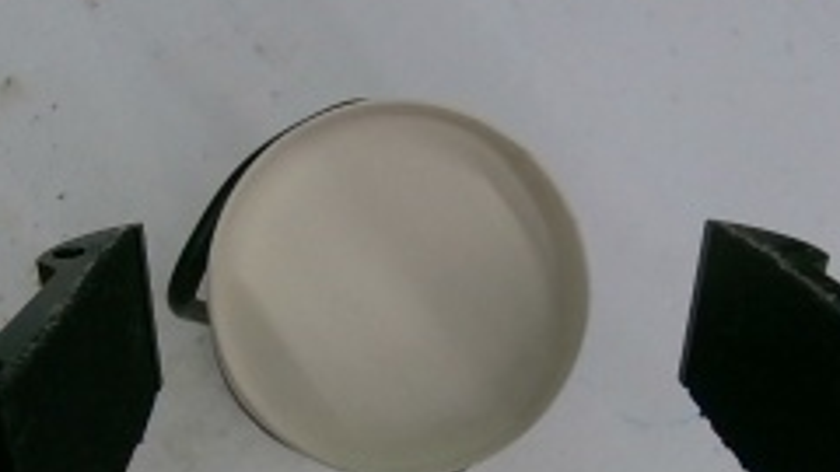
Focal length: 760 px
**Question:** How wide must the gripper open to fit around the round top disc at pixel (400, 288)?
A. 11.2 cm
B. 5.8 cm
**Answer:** B.

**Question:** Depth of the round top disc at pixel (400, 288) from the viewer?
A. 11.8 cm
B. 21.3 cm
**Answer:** A.

